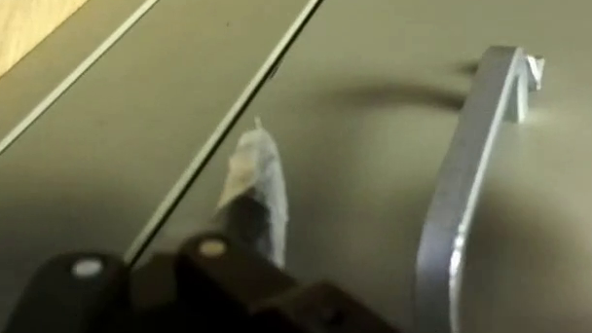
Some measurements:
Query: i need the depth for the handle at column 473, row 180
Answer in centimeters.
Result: 16.5
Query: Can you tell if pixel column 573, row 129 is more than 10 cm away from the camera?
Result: yes
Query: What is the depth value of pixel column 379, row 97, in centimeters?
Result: 24.7
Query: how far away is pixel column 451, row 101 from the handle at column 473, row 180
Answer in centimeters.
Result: 7.6
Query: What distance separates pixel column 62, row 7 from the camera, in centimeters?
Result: 34.7
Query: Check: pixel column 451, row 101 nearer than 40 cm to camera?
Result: yes
